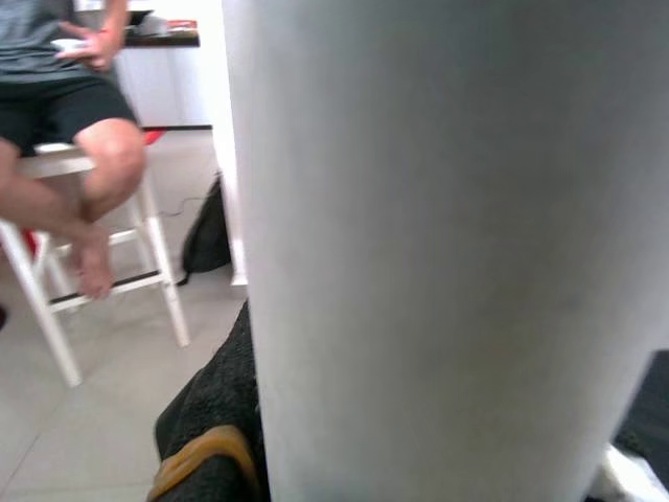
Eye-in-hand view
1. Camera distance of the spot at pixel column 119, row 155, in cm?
97.0
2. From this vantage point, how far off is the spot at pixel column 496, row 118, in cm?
3.1
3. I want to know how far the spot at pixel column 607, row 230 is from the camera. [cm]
3.4
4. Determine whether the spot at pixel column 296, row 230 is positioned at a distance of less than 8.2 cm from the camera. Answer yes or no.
Yes
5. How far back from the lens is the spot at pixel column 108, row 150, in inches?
37.9
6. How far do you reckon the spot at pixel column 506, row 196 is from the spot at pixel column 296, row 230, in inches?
0.7
